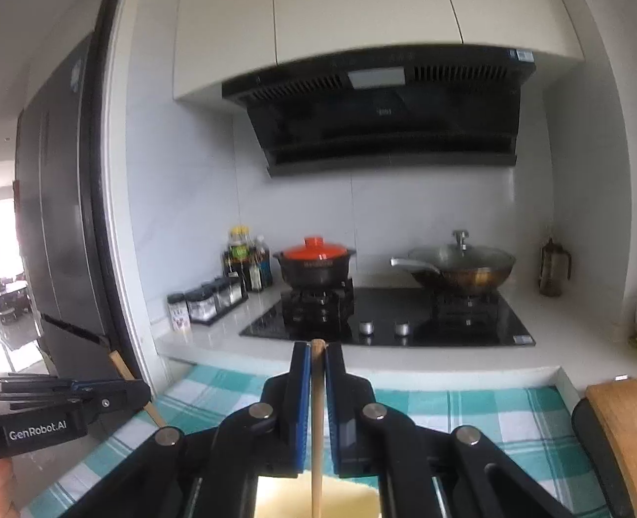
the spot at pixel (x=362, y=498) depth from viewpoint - 23 cm
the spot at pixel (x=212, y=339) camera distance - 76 cm
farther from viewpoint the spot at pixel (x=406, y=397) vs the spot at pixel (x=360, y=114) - the spot at pixel (x=360, y=114)
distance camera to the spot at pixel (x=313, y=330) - 78 cm
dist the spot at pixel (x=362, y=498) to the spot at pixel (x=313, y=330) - 55 cm
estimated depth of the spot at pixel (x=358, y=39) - 62 cm
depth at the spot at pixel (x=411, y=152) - 93 cm
